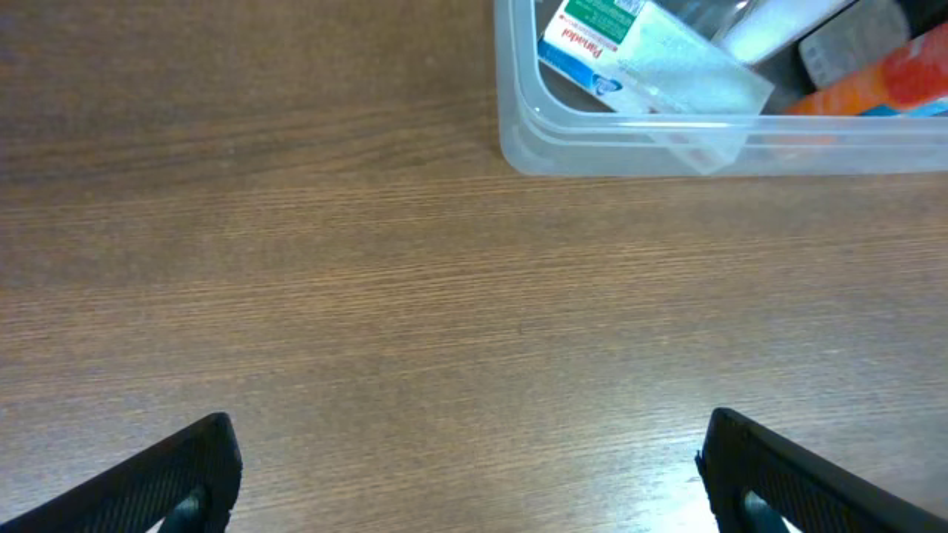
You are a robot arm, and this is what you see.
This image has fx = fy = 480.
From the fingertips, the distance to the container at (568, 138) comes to 13 centimetres.
